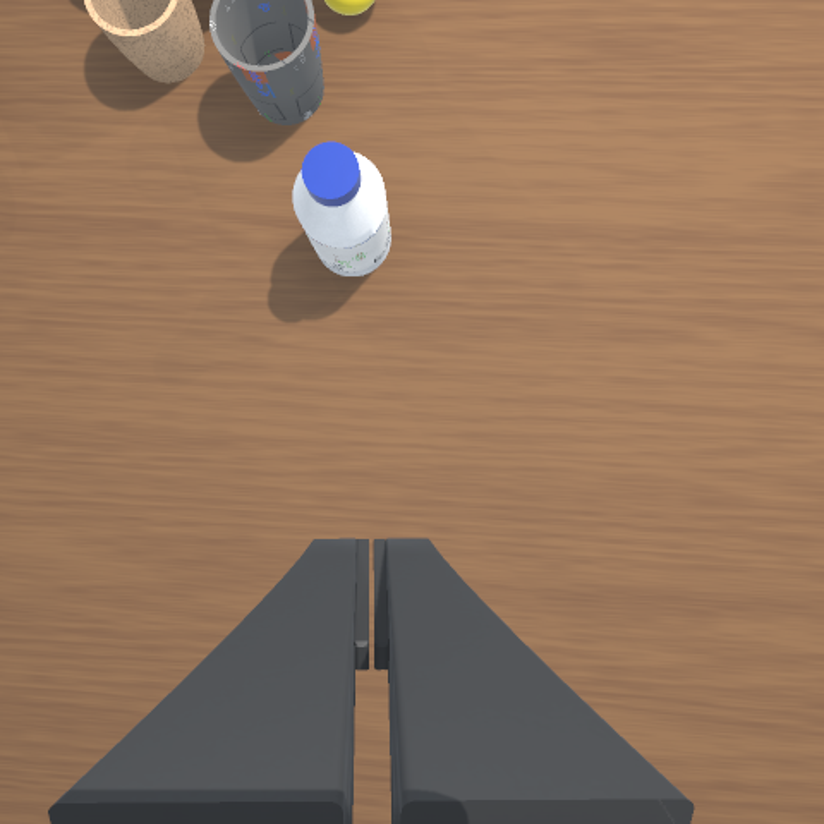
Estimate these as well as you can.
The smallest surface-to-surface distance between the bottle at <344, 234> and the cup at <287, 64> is 59 mm.
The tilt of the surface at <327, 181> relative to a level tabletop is 0°.
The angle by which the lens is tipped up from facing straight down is 2°.
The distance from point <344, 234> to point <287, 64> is 109 mm.
